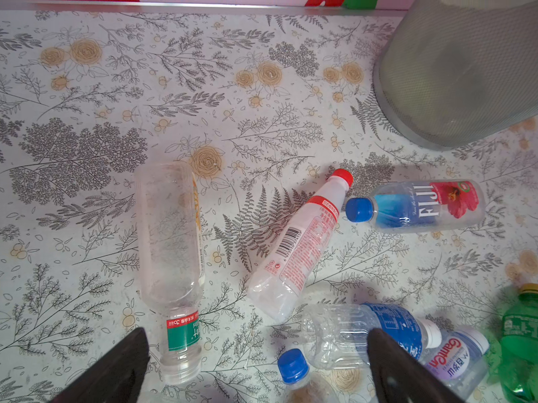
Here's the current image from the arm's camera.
Where is the Fiji bottle @ [415, 206] left-right relative to the gripper fingers, and how far? Reply in plain English. Roughly 186 mm right for the Fiji bottle @ [415, 206].
Could you tell me how far to the left or right the red-capped white bottle @ [279, 277] is from the fingers? Reply in plain English. I'd say 18 mm right.
From the tips of the fingers, how far forward along the approach axis is the Fiji bottle @ [415, 206]? Reply in plain English. I'd say 182 mm.
After a 50 mm push forward along its pointing axis, is the end effector still shy of the red-capped white bottle @ [279, 277]? Answer yes or no. Yes.
